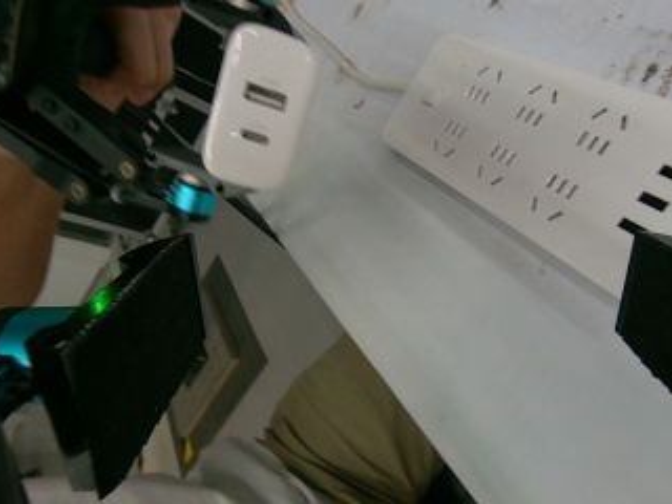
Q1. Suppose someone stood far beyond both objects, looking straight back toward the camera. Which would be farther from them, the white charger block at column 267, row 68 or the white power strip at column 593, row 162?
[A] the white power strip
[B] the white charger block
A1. [B] the white charger block

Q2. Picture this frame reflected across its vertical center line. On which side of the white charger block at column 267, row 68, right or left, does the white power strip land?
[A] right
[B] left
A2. [B] left

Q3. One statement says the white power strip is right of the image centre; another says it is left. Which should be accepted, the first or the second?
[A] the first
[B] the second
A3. [A] the first

